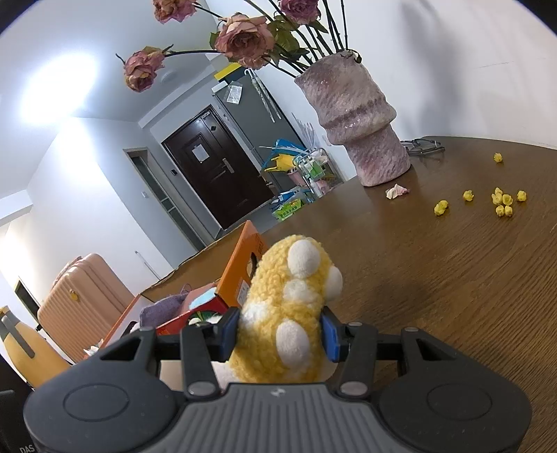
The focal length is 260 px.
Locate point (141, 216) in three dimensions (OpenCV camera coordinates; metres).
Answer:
(-1.613, -0.404, 2.721)

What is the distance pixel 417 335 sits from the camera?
81 mm

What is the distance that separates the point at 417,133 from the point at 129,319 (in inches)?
32.27

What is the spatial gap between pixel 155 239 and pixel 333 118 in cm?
283.4

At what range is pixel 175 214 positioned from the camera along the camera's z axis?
363.9 centimetres

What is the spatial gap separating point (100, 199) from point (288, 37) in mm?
2964

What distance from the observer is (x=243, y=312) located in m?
0.13

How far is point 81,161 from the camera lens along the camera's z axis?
2.23 m

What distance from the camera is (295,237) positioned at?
0.14 meters

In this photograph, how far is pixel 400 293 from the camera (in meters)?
0.21

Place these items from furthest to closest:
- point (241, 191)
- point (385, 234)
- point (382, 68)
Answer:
point (241, 191), point (382, 68), point (385, 234)

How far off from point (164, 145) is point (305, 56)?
189.16 inches

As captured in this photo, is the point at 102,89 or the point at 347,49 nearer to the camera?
the point at 347,49

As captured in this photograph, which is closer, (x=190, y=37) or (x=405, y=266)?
(x=405, y=266)

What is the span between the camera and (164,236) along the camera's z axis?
9.848 feet

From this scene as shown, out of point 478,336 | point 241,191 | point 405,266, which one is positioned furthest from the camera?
point 241,191

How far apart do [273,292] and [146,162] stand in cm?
438.4

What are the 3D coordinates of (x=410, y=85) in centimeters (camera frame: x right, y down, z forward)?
(29.9, -37.7, 44.4)

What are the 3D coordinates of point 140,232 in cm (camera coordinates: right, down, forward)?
(-156.1, -21.1, 261.3)

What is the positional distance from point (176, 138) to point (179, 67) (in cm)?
151.1

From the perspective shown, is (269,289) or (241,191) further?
(241,191)

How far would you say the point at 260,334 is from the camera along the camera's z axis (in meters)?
0.11

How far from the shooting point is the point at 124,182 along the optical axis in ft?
8.83
